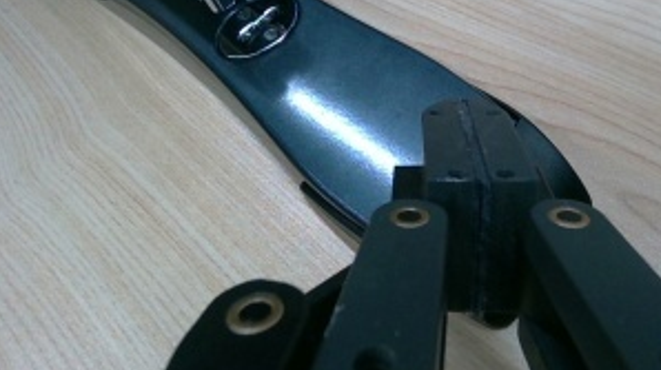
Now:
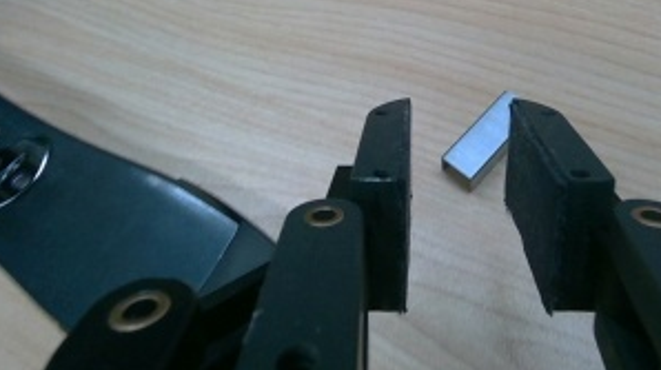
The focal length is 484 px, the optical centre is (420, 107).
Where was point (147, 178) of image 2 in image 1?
[398, 49]
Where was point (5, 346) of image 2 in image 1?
[239, 194]
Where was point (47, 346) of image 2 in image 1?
[279, 204]
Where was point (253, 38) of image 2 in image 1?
out of view
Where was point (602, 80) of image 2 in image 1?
out of view
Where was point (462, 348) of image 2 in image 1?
out of view
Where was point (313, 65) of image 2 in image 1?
out of view
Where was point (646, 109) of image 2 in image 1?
out of view
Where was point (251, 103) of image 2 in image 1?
out of view
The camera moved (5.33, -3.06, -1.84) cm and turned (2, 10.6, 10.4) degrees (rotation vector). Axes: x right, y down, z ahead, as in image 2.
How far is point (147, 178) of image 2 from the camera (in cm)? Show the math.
Same point in image 1: (398, 49)
Lens distortion: small
Without the rotation = (398, 49) rotated by (-2, -10.6, -10.4) degrees = (298, 78)
Disparity in x = 298 − 147 = 151 px
Pixels from centre = 298 − 420 = -122 px
Depth = (focal length × move right − pixels from centre × move ahead) / disparity = (484 × 5.33 − (-122) × (-1.84)) / 151 = (2579.72 − 224.48) / 151 = 2355.24 / 151 = 15.6 cm
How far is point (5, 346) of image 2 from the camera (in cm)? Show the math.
Same point in image 1: (239, 194)
Lens distortion: small
Without the rotation = (239, 194) rotated by (-2, -10.6, -10.4) degrees = (149, 263)
Disparity in x = 149 − 5 = 144 px
Pixels from centre = 149 − 420 = -271 px
Depth = (focal length × move right − pixels from centre × move ahead) / disparity = (484 × 5.33 − (-271) × (-1.84)) / 144 = (2579.72 − 498.64) / 144 = 2081.08 / 144 = 14.5 cm
